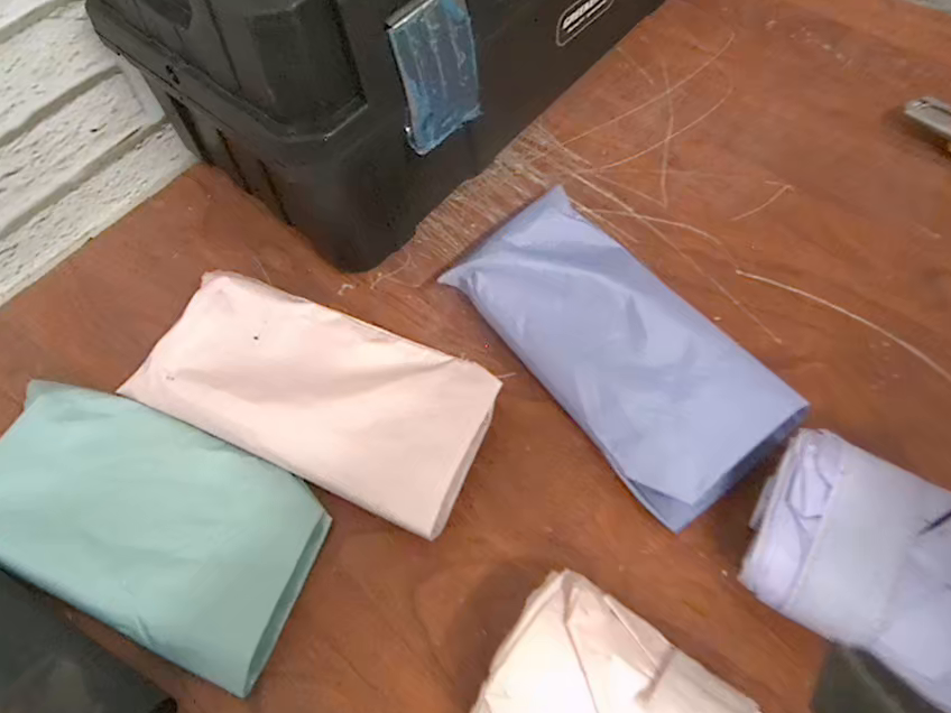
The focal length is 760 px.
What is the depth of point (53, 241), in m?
0.494
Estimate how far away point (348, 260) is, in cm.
42.5
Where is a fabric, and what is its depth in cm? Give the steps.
Pixel: (673, 401)
Edge pixels: (511, 218), (744, 475)
Size in pixels = √((744 - 511)² + (475 - 218)²) = 347 px
Physical size ≈ 16.6 cm
Depth = focal length · physical size / size in pixels = 760 · 16.6 / 347 = 36.4 cm
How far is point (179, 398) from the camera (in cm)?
37.0
